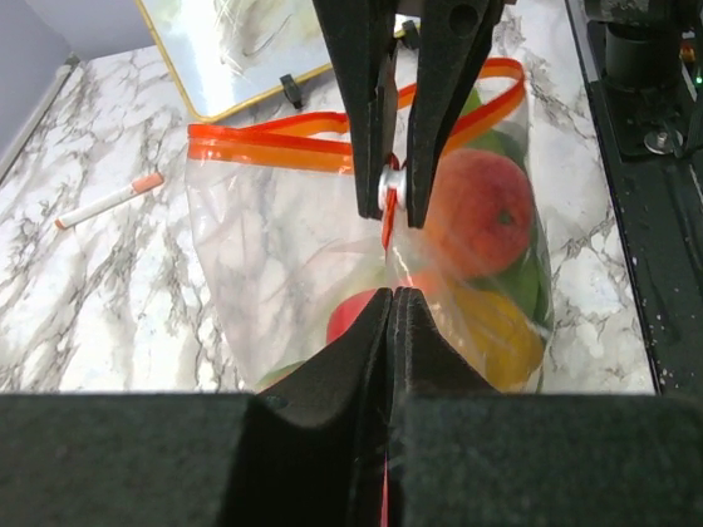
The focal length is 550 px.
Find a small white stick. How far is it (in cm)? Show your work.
Pixel: (152, 181)
Opposite edges: (56, 226), (161, 176)
Span in pixels = √((161 - 56)² + (226 - 176)²) = 116 px
Actual span ≈ 12.5 cm
Distance from the camera = focal length × actual span / span in pixels = 550 × 12.5 / 116 = 59.3 cm
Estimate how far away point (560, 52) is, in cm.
56.4
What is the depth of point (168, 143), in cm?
63.5
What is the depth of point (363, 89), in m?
0.162
